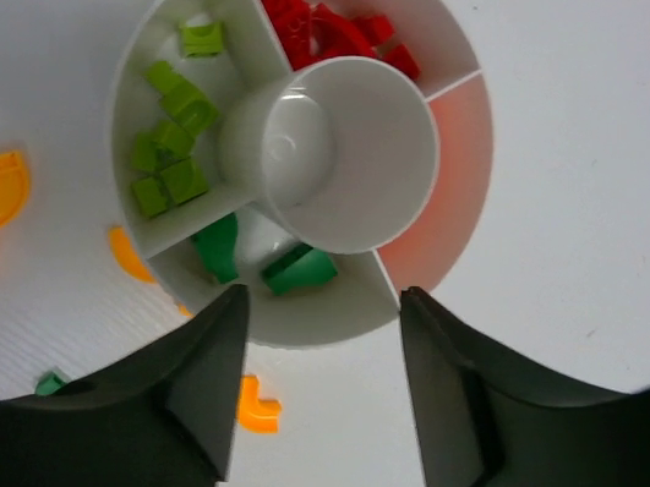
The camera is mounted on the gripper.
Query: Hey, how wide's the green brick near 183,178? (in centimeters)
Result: Approx. 1.7 centimeters
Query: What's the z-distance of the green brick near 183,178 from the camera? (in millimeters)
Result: Approx. 211 millimeters
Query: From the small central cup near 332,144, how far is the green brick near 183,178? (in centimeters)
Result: Approx. 7.3 centimeters
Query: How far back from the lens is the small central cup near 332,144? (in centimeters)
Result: Approx. 23.7 centimeters
